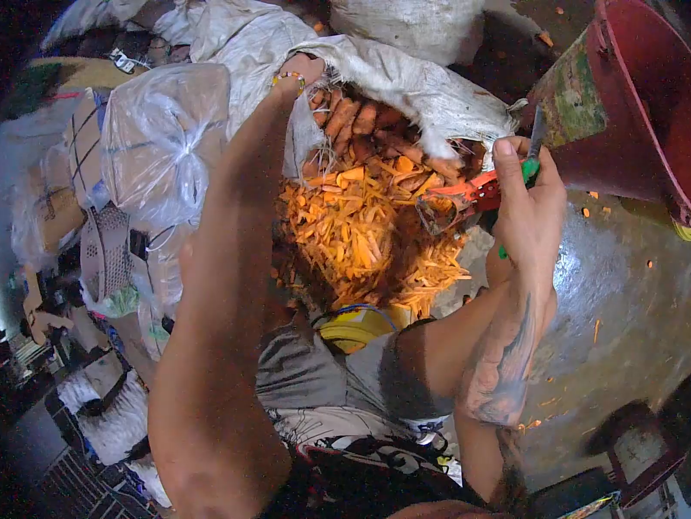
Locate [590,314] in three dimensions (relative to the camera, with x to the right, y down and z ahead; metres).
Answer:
(0.867, 0.188, 0.625)

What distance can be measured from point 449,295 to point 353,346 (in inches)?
14.95

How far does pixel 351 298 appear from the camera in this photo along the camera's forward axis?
71.9 centimetres

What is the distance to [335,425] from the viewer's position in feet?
1.235

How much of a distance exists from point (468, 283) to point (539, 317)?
0.597m

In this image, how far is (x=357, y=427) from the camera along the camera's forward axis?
37.1 cm

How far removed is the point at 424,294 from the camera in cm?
74.0

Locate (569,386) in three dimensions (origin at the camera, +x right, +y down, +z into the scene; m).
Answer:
(0.911, 0.524, 0.701)

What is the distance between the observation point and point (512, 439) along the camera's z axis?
0.227 m

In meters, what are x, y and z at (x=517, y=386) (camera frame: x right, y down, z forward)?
(0.201, 0.151, 0.237)

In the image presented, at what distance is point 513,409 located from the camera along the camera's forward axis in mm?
246

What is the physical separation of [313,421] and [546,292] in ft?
1.334

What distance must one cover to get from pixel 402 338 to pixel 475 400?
0.218m

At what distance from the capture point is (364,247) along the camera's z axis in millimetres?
582

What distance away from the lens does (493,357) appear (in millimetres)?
248

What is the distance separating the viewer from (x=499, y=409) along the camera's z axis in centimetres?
24.9
